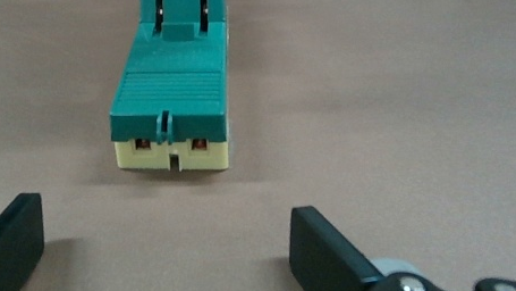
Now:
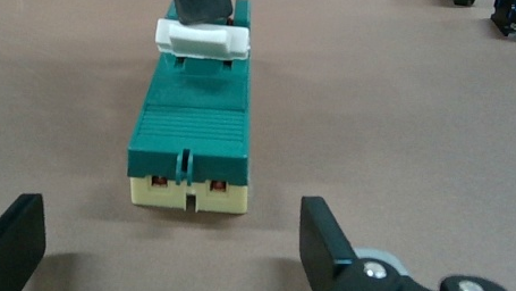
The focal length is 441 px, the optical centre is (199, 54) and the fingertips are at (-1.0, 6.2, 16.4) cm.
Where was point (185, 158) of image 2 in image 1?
[164, 119]
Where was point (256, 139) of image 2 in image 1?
[234, 97]
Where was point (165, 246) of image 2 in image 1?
[153, 204]
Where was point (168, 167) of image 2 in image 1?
[149, 129]
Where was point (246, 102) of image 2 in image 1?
[223, 64]
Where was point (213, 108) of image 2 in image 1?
[191, 71]
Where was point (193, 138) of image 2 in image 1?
[172, 100]
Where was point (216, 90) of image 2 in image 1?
[192, 54]
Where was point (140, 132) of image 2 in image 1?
[120, 98]
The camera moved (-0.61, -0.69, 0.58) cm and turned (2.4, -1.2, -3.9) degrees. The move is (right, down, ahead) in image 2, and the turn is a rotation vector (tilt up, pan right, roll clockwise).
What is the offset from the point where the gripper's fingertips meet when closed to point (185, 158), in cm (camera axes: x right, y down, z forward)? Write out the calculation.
In image 1: (164, 119)
Lens distortion: small
Without the rotation = (164, 119) rotated by (-2.4, 1.2, 3.9) degrees = (168, 136)
Parallax in y = 136 - 158 = -22 px
Pixels from centre = 136 - 54 = 82 px
Depth = (focal length * move down - pixels from centre * move ahead) / parallax = (441 * (-0.69) - 82 * 0.58) / (-22) = (-304.29 - 47.56) / (-22) = -351.85 / (-22) = 16.0 cm
Right of the camera = (x - centre x) * depth / focal length = (185 - 199) * 16.0 / 441 = -0.5 cm
Down from the camera = (y - centre y) * depth / focal length = (158 - 54) * 16.0 / 441 = 3.8 cm
From the fingertips = (right, down, depth) - fingertips = (-0.5, 3.8, 16.0) - (-1.0, 6.2, 16.4) = (0.5, -2.4, -0.4) cm
Is that point where the fingertips would close? no
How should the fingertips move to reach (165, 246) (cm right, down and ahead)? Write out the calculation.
In image 1: (153, 204)
Lens distortion: small
Without the rotation = (153, 204) rotated by (-2.4, 1.2, 3.9) degrees = (151, 221)
Parallax in y = 221 - 246 = -25 px
Pixels from centre = 221 - 54 = 167 px
Depth = (focal length * move down - pixels from centre * move ahead) / parallax = (441 * (-0.69) - 167 * 0.58) / (-25) = (-304.29 - 96.86) / (-25) = -401.15 / (-25) = 16.0 cm
Right of the camera = (x - centre x) * depth / focal length = (165 - 199) * 16.0 / 441 = -1.2 cm
Down from the camera = (y - centre y) * depth / focal length = (246 - 54) * 16.0 / 441 = 7.0 cm
From the fingertips = (right, down, depth) - fingertips = (-1.2, 7.0, 16.0) - (-1.0, 6.2, 16.4) = (-0.2, 0.8, -0.4) cm
Is that point where the fingertips would close? yes
